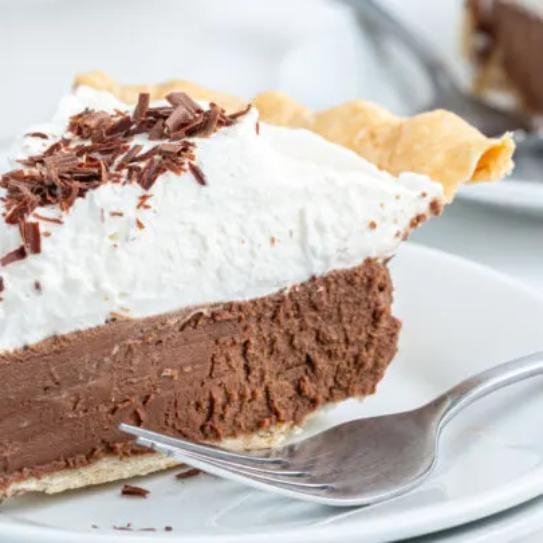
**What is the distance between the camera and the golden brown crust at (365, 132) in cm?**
Around 42.1cm

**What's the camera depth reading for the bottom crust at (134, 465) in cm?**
Around 38.2cm

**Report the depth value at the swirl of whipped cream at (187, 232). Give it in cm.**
Around 37.2cm

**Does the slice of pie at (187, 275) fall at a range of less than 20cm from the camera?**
No

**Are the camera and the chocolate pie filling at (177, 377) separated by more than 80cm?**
No

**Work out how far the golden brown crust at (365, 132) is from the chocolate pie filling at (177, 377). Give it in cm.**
Around 7.3cm

